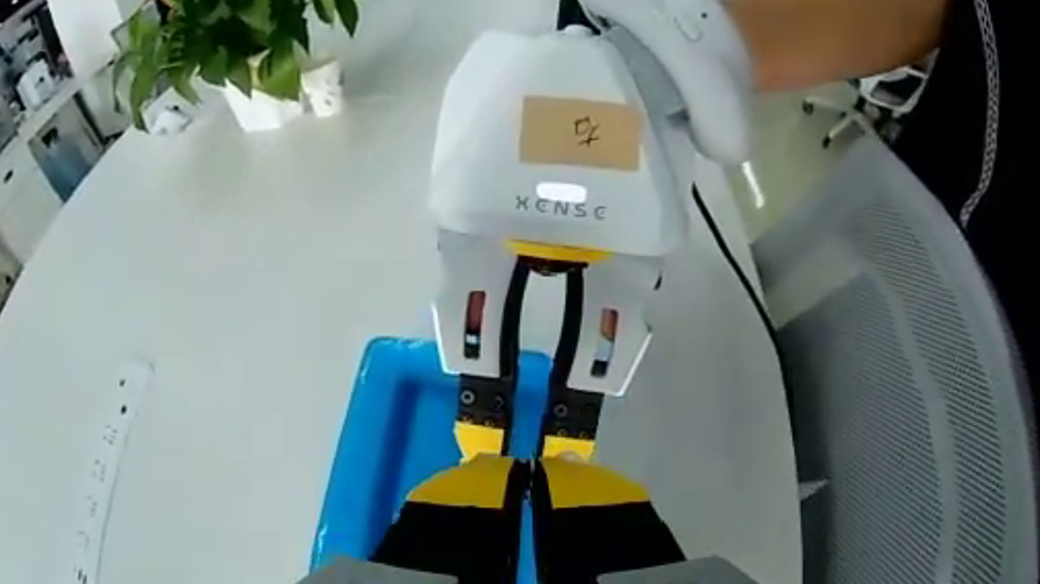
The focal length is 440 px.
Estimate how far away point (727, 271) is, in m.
0.362
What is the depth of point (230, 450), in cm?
26.3
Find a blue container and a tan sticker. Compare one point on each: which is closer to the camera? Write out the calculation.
Blue container: at (399, 440), depth ≈ 27.5 cm
Tan sticker: at (564, 131), depth ≈ 8.8 cm
Depths: 8.8 < 27.5
Closer to the camera: tan sticker
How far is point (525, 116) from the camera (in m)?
0.090
